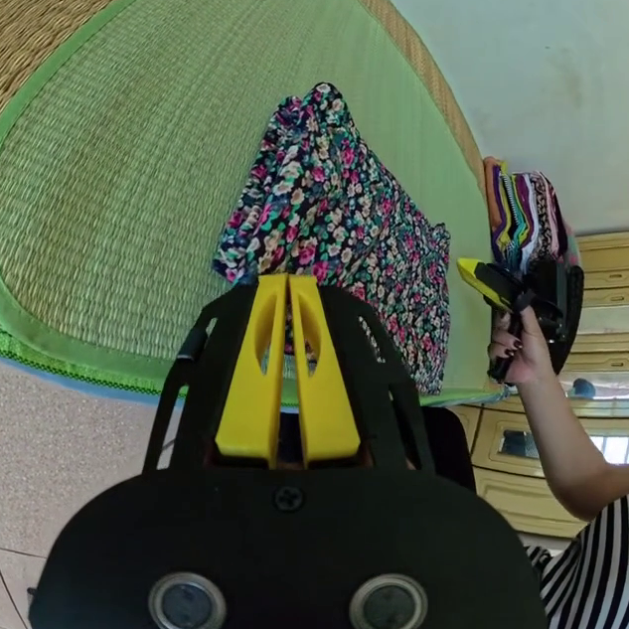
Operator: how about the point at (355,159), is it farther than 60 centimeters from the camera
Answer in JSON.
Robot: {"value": false}
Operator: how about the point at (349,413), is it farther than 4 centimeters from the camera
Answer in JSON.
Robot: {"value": true}
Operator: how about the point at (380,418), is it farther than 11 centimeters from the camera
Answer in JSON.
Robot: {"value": false}
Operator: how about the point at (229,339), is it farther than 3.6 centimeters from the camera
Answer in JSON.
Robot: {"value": true}
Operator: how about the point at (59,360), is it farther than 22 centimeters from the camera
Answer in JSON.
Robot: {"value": false}
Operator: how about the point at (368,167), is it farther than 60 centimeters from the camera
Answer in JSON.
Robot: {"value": false}
